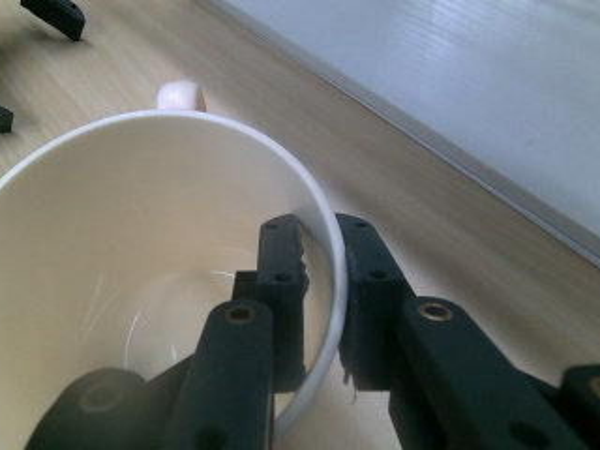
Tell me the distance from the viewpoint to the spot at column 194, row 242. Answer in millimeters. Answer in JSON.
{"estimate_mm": 171}
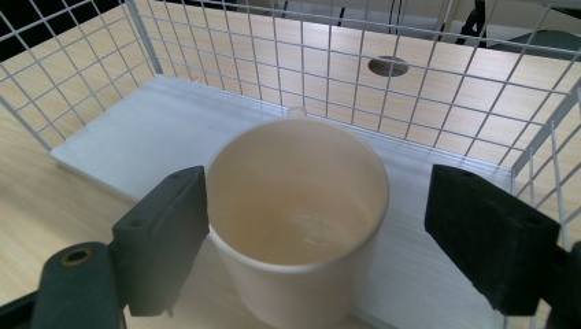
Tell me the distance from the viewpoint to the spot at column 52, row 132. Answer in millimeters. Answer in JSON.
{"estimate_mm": 339}
